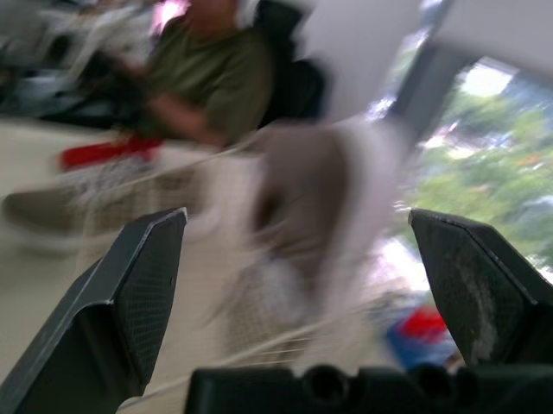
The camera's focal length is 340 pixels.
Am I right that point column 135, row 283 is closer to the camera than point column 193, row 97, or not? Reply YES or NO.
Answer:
YES
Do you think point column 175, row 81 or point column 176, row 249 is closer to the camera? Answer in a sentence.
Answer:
In the depth comparison of point column 175, row 81 and point column 176, row 249, the closer one is point column 176, row 249.
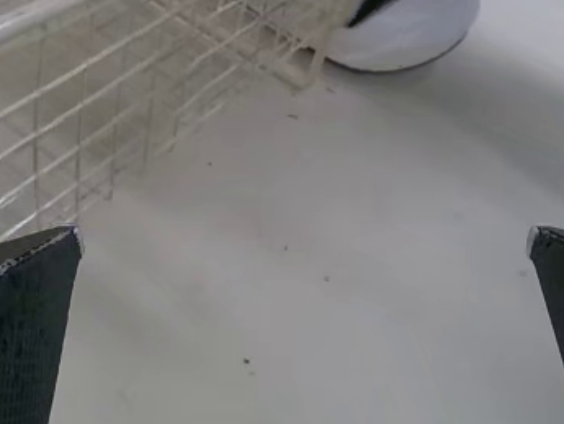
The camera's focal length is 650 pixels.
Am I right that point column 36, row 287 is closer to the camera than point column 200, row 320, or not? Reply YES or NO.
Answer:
YES
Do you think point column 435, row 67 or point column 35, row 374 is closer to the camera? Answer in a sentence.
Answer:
In the depth comparison of point column 435, row 67 and point column 35, row 374, the closer one is point column 35, row 374.
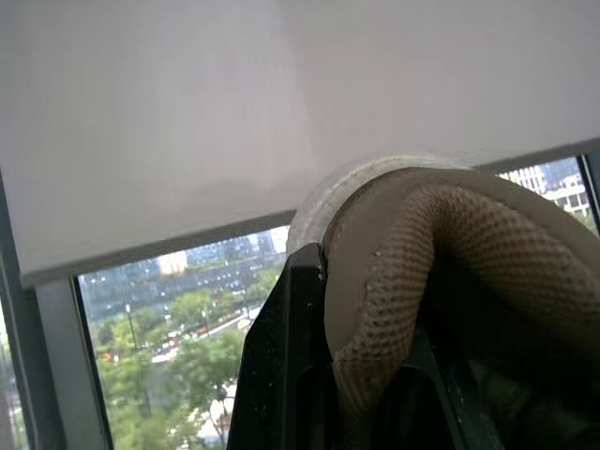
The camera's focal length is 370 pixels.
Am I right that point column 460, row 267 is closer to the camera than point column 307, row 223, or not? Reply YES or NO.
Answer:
YES
